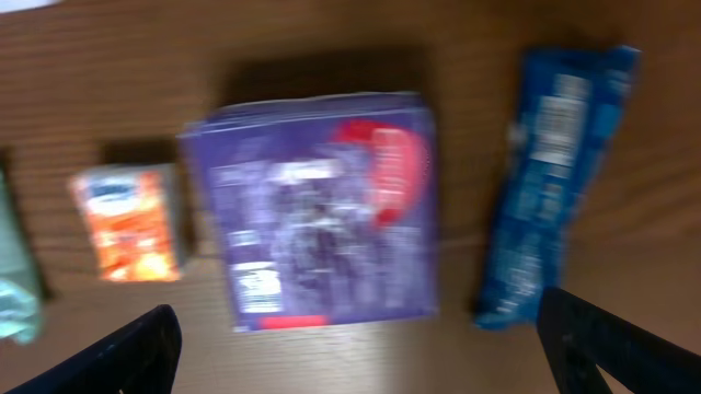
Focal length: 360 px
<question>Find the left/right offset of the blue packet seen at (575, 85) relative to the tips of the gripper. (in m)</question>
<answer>0.123 m right</answer>
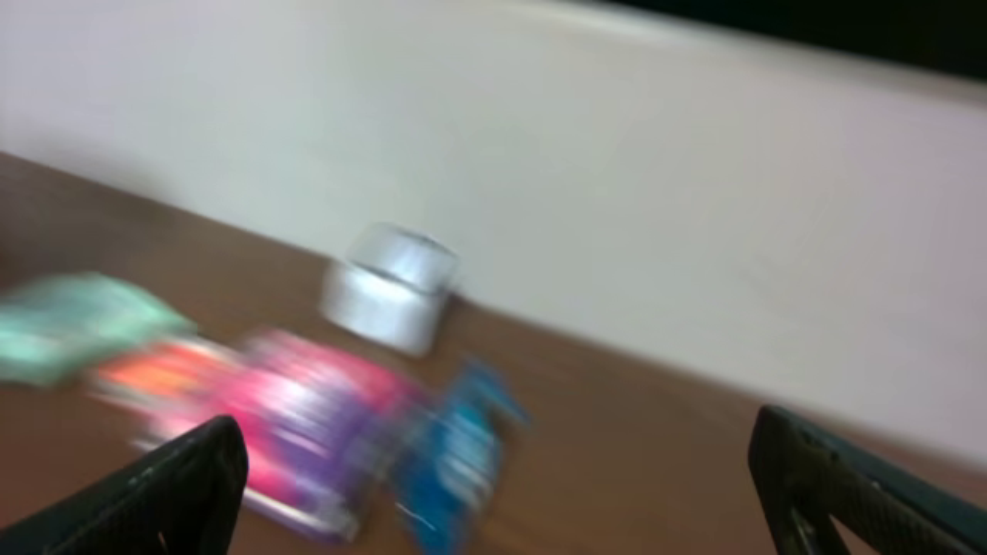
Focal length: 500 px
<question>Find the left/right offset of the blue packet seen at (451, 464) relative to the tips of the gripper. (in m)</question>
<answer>0.030 m left</answer>
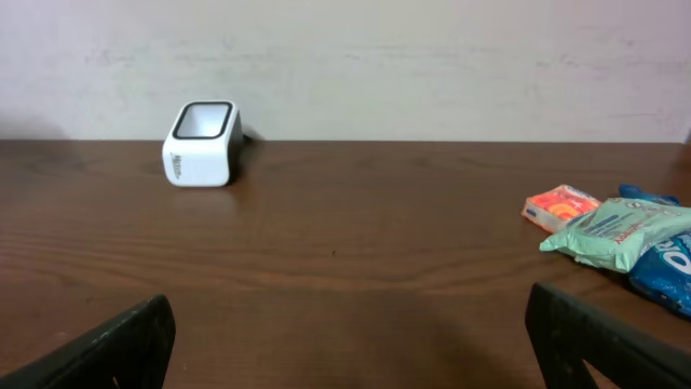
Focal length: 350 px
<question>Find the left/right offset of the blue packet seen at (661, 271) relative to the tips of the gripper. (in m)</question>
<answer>0.276 m right</answer>
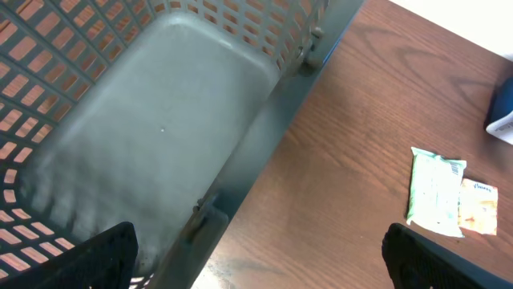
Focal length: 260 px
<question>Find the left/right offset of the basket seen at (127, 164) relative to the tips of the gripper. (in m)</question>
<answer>0.196 m left</answer>
